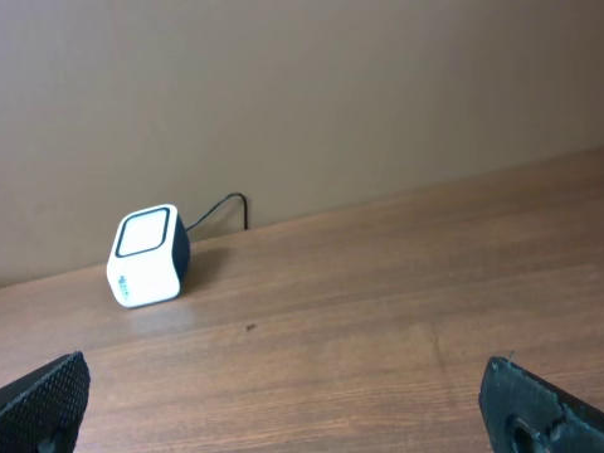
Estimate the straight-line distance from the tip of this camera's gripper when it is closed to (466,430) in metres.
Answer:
0.23

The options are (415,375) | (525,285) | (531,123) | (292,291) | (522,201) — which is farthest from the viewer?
(531,123)

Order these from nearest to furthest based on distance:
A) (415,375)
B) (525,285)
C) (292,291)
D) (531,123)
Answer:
(415,375), (525,285), (292,291), (531,123)

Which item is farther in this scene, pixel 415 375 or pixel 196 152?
pixel 196 152

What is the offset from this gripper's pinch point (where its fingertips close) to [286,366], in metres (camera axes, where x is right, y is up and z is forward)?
(-0.010, -0.089, 0.266)

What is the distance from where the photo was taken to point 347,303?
1.380ft

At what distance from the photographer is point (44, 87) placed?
1.835 ft

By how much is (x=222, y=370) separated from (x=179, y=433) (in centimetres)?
6.7

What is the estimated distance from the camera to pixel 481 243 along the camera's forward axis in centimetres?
45.8

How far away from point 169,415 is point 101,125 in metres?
0.43

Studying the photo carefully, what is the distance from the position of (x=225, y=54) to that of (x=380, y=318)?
396mm

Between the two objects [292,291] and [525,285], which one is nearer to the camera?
[525,285]

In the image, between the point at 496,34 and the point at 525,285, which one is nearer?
the point at 525,285

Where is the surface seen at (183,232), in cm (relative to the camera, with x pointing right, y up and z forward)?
(-16.4, -0.8, 55.6)

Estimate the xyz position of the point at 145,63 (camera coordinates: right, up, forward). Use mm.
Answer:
(-215, 223, 546)

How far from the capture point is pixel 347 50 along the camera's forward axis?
0.54 meters

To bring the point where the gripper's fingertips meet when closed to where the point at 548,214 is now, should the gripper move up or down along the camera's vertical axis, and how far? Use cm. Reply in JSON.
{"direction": "up", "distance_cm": 4.8}

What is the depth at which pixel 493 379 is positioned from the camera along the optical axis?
0.299 ft

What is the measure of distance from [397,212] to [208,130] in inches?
11.56

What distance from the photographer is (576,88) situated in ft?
1.85

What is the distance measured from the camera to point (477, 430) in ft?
0.88

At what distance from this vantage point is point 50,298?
0.60 m

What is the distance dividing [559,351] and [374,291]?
168 millimetres

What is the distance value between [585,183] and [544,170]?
6.6 centimetres

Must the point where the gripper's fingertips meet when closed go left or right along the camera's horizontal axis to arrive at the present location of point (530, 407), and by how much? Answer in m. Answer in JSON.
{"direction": "right", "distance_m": 0.047}

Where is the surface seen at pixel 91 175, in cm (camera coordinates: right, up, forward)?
(-32.7, 7.9, 61.7)

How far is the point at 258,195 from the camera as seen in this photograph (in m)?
0.63
